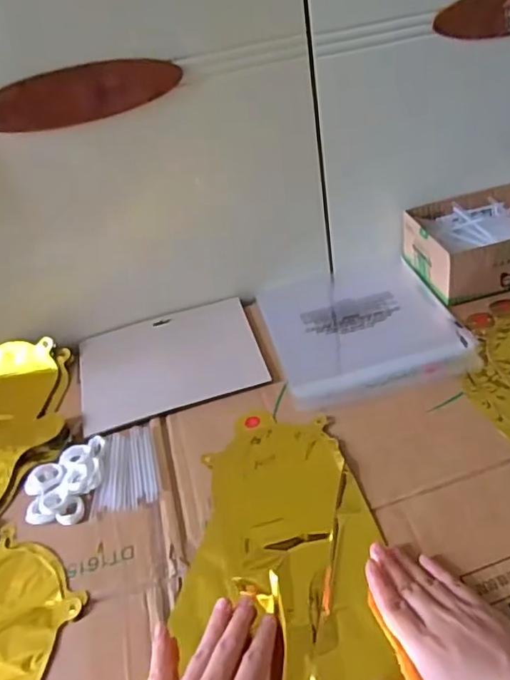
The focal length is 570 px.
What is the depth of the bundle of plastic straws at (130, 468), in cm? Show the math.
Edge pixels: (129, 429), (128, 510)
Physical size ≈ 7.6 cm
Size in pixels = √((129 - 128)² + (510 - 429)²) = 81 px
Distance = focal length · physical size / size in pixels = 570 · 7.6 / 81 = 53.5 cm
